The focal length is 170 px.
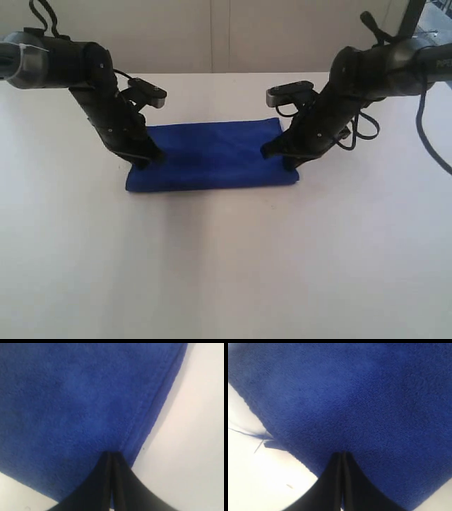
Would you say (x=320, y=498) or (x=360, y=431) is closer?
(x=320, y=498)

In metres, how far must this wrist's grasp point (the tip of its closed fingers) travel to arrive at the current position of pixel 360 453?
0.019

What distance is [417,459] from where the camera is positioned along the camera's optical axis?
0.429 ft

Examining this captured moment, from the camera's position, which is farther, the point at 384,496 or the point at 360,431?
the point at 360,431

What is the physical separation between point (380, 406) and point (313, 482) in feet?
0.279

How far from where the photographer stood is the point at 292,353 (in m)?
0.129

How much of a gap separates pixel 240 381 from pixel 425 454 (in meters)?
0.148

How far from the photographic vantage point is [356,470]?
9.0 cm

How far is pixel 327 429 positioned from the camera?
0.130 meters

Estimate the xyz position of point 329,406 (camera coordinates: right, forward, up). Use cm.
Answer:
(-0.7, 13.1, 0.9)

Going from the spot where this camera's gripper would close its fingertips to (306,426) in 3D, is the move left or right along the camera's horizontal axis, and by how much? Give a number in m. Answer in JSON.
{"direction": "left", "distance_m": 0.027}

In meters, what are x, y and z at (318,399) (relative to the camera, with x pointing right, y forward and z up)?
(-0.016, 0.131, 0.015)

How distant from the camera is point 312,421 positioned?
5.12 inches

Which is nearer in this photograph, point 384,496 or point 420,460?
point 384,496

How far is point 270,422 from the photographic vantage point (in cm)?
13.0

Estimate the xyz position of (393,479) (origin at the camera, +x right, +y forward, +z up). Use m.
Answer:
(0.040, 0.129, -0.045)

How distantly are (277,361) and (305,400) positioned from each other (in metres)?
0.035

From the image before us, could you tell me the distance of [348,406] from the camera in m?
0.131

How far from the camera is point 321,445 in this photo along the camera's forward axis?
0.427 ft

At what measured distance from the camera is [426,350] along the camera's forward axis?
0.434 feet

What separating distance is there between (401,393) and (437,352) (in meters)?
0.041

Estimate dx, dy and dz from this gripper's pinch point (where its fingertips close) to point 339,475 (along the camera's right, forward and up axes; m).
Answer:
(-0.002, -0.033, 0.003)

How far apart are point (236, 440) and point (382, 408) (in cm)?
12.5

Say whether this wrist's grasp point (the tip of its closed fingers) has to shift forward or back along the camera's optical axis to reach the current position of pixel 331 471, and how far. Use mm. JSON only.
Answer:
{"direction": "back", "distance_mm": 30}

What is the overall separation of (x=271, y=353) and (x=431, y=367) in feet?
0.397
